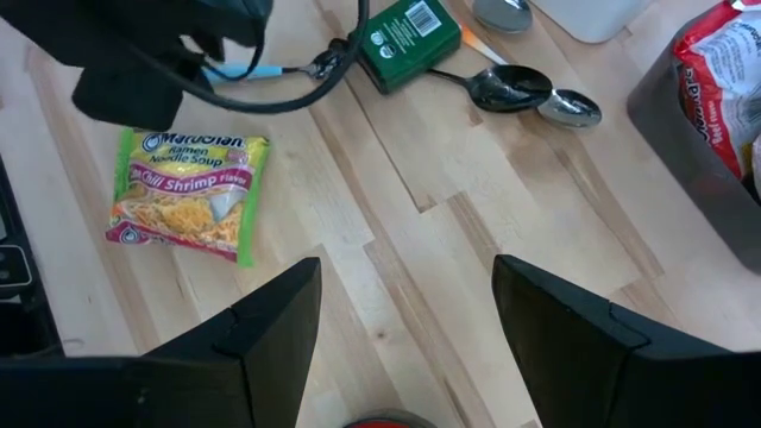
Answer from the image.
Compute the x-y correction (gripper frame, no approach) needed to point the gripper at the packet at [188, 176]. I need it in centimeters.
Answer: 17.1 to the left, then 3.0 down
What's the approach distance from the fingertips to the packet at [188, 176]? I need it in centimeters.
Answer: 21.6
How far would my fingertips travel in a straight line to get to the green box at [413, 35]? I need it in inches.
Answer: 10.7
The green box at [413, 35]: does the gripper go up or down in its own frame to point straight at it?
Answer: up
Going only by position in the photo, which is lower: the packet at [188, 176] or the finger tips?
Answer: the finger tips
